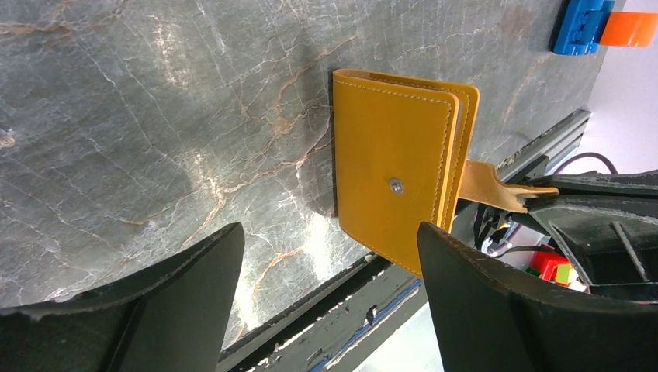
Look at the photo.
Can you tell if the spot at pixel (589, 211) is more than 0.2 metres away from the camera?
=> no
Can you tell if the spot at pixel (227, 301) is more than 0.2 metres away from the camera?
=> no
Can you tell if the spot at pixel (213, 139) is more than 0.07 metres away from the camera?
=> yes
Can you tell if the spot at pixel (251, 184) is more than 0.11 metres away from the camera?
=> yes
Can you tell if the spot at pixel (408, 153) is more than 0.4 metres away from the camera?
=> no
Can you tell if the spot at pixel (183, 288) is more than 0.05 metres away from the camera?
=> yes
